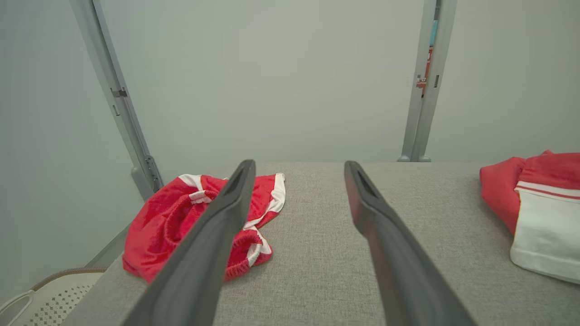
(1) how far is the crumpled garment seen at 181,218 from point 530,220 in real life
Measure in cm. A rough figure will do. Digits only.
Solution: 40
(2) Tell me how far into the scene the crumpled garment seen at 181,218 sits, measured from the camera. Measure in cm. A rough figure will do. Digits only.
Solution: 29
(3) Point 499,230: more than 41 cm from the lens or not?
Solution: Nope
